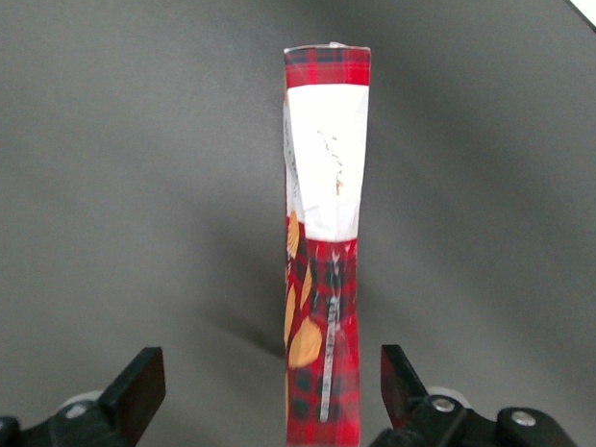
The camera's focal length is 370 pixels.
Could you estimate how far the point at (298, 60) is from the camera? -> 0.174 m.
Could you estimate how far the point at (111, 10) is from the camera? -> 0.271 m.
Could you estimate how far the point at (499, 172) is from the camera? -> 0.285 m.
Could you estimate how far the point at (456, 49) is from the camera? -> 0.274 m.
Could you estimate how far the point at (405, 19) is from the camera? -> 0.272 m.
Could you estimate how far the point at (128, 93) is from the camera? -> 0.278 m.
